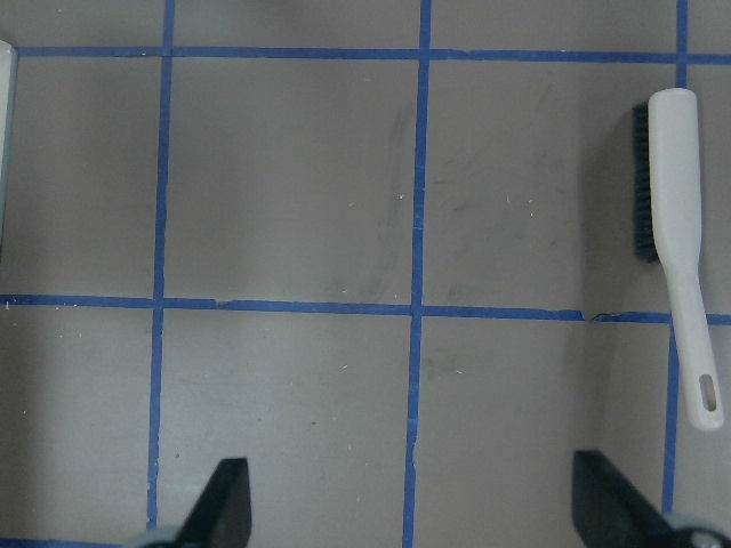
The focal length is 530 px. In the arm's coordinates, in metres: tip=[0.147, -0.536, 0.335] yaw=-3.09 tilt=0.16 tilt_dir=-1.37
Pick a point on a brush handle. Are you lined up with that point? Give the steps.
Brush handle: pixel (699, 376)
Spot straight below the gripper: (393, 358)
Gap right in the picture ≈ 0.233 m
Gap up in the picture ≈ -0.009 m
Picture right, in the arm's axes = (cos(yaw), sin(yaw)) = (cos(-3.09), sin(-3.09)) = (-0.999, -0.052)
Picture up, in the arm's axes = (-sin(yaw), cos(yaw)) = (0.052, -0.999)
Move = gap right × picture right + gap up × picture up = 0.233 × (-0.999, -0.052) + (-0.009) × (0.052, -0.999) = (-0.233, -0.003) m
Target = tip + move = (0.147, -0.536) + (-0.233, -0.003) = (-0.086, -0.539) m
Distance to move = √((-0.233)² + (-0.003)²) = 0.233 m
Lined up (within 0.02 m)? 0.233 ≥ 0.02, so no
